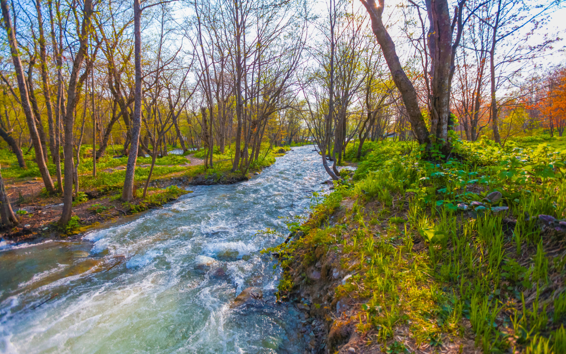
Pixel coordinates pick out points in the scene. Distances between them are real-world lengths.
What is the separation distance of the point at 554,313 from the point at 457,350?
0.67 m

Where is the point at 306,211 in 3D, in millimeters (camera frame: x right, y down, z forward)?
(760, 1136, 7055)

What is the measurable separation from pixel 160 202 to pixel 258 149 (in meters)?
10.2

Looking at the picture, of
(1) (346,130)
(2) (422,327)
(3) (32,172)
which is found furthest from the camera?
(1) (346,130)

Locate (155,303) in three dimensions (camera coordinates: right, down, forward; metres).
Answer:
(-2.03, 2.01, 3.43)

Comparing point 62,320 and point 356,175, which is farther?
point 356,175

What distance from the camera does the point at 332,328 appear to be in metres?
2.35

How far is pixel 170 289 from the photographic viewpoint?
12.3 ft

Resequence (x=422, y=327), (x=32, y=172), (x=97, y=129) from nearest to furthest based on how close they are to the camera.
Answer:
1. (x=422, y=327)
2. (x=32, y=172)
3. (x=97, y=129)

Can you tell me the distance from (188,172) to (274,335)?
11460 mm

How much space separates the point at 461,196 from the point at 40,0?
12175 mm

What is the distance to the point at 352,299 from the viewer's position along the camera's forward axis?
248 cm

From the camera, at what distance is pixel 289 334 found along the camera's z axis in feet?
9.18

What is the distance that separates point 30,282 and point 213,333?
12.3ft

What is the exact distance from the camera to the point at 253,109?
13242mm

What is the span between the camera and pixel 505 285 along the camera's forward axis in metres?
1.96

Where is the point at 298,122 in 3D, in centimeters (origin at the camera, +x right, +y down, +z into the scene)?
(304, -1087, 4291)

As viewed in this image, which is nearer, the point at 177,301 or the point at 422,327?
the point at 422,327

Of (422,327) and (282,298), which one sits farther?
(282,298)

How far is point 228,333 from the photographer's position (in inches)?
113

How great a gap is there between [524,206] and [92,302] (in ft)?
20.0

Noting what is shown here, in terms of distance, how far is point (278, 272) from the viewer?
4.10 metres

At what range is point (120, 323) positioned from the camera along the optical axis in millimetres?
3049
